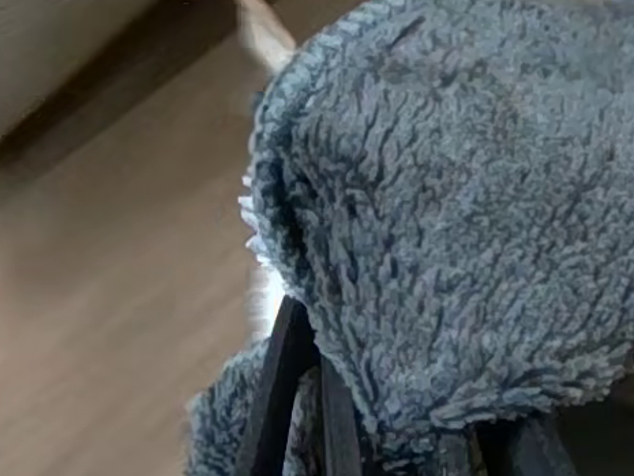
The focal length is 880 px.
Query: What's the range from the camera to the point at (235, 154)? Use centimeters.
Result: 27.3
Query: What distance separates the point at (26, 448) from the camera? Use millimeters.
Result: 337
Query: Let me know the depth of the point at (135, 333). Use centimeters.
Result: 29.4
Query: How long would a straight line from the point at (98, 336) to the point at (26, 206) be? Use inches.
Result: 2.6
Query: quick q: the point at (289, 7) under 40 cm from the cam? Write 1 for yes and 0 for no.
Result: 1
